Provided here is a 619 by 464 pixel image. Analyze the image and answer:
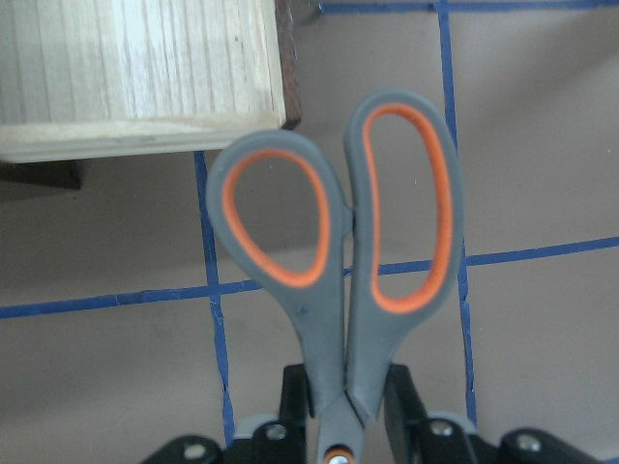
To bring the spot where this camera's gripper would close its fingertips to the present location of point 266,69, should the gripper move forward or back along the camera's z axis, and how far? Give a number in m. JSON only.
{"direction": "forward", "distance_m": 0.095}

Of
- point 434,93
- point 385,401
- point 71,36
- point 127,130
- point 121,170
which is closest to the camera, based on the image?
point 385,401

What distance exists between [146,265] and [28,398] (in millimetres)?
155

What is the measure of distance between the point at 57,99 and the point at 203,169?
0.484ft

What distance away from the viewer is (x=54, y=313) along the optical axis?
39.3 cm

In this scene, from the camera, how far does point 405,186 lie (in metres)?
0.43

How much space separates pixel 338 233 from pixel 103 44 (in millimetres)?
223

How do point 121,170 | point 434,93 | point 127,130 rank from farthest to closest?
point 434,93 > point 121,170 > point 127,130

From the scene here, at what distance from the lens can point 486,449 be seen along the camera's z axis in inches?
4.36

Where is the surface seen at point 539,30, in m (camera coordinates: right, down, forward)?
(0.224, -0.199, 0.441)

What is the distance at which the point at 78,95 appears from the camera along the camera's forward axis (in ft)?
0.90

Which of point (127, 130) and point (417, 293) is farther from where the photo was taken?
point (127, 130)

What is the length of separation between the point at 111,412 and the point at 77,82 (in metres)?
0.29

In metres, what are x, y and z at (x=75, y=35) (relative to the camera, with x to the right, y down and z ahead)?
(-0.143, -0.120, 0.272)

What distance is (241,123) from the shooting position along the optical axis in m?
0.25

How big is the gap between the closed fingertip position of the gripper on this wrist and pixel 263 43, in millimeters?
193

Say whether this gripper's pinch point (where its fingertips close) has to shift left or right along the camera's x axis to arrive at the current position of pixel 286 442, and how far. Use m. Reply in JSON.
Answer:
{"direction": "left", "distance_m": 0.018}

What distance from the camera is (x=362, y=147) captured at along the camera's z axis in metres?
0.15

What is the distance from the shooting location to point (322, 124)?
16.42 inches

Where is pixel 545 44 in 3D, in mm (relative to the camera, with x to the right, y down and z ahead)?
(232, -185, 443)

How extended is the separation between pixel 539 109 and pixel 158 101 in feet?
1.19

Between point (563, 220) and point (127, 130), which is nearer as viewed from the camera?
point (127, 130)

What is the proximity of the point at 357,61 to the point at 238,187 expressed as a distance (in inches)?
6.34

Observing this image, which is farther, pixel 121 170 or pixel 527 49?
pixel 527 49

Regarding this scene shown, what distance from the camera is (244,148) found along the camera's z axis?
0.467 feet

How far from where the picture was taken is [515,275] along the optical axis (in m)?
0.45

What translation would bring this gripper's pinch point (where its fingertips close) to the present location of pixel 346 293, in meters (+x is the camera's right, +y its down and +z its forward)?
(0.016, -0.009, 0.194)
